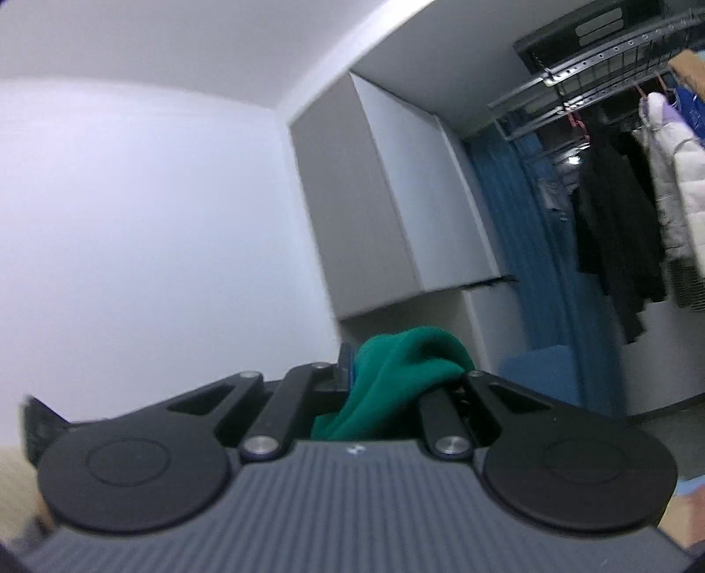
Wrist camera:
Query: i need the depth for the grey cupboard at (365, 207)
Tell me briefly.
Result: Close to 1.34 m.
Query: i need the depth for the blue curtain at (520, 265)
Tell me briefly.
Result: Close to 2.12 m.
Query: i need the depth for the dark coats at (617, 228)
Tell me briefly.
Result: Close to 0.91 m.
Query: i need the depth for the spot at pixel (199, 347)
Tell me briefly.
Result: Close to 1.15 m.
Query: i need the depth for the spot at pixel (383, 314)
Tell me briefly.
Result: Close to 1.75 m.
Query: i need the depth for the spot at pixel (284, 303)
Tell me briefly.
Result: Close to 1.48 m.
